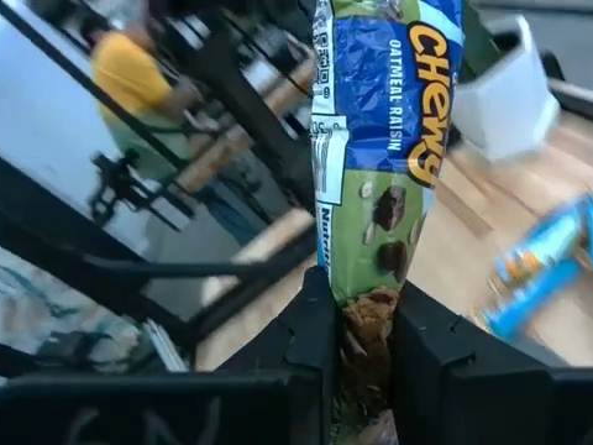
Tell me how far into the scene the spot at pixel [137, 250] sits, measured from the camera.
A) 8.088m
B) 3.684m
B
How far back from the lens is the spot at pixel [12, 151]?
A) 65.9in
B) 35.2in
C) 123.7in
C
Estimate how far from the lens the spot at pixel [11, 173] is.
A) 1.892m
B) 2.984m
B
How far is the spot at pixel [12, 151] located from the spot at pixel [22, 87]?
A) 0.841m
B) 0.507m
B
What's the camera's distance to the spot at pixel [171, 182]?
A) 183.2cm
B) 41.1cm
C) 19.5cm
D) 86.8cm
A
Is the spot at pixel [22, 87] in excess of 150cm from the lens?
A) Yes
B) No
A
